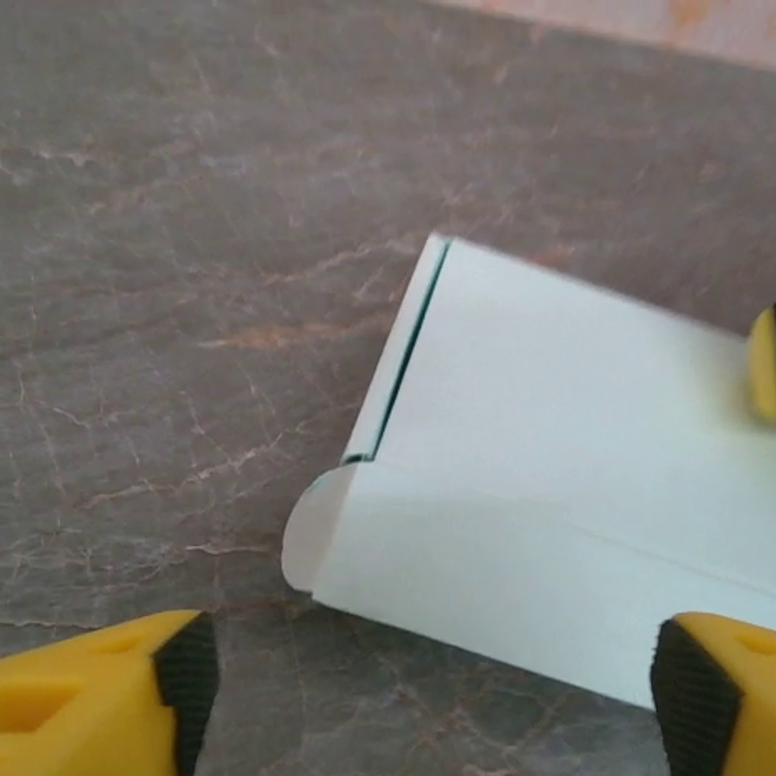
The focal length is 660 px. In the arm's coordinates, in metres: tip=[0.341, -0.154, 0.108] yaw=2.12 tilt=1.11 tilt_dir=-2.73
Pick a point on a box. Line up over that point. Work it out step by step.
Box: pixel (572, 483)
Where the gripper would land: (346, 753)
Offset right in the picture ≈ 0.057 m
Offset up in the picture ≈ 0.067 m
Picture right, in the arm's axes = (cos(yaw), sin(yaw)) = (cos(2.12), sin(2.12)) = (-0.522, 0.853)
Picture up, in the arm's axes = (-sin(yaw), cos(yaw)) = (-0.853, -0.522)
Move = offset right × picture right + offset up × picture up = 0.057 × (-0.522, 0.853) + 0.067 × (-0.853, -0.522) = (-0.087, 0.014) m
Target = tip + move = (0.341, -0.154) + (-0.087, 0.014) = (0.254, -0.140) m
Length of the move = √((-0.087)² + 0.014²) = 0.088 m
Lined up before the move (within 0.02 m)? 0.088 ≥ 0.02, so no
